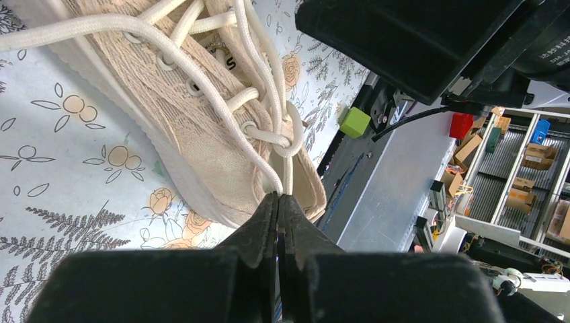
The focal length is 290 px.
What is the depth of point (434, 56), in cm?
13.2
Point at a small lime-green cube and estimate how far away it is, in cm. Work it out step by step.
Position in the image: (357, 119)
Edges: (348, 135), (362, 111)
Span in the image = √((362 − 348)² + (135 − 111)²) = 28 px
Real span ≈ 3.3 cm
Depth = focal length × real span ÷ span in the image = 290 × 3.3 ÷ 28 = 34.2 cm
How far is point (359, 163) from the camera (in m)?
0.41
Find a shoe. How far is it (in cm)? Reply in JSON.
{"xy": [149, 48], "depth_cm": 12.0}
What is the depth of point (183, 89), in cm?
13.1
